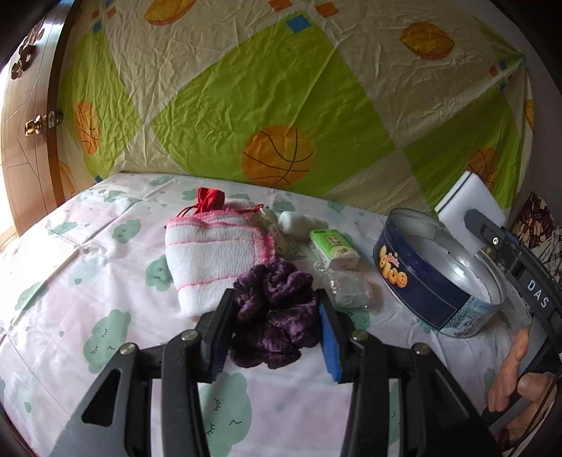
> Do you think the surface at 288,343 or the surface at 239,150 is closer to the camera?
The surface at 288,343
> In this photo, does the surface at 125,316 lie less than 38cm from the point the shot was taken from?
Yep
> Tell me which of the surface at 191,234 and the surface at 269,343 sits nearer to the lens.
The surface at 269,343
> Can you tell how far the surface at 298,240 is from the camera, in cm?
31.5cm
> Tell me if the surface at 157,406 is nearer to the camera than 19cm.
Yep
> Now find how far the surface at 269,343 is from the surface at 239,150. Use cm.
40.3cm
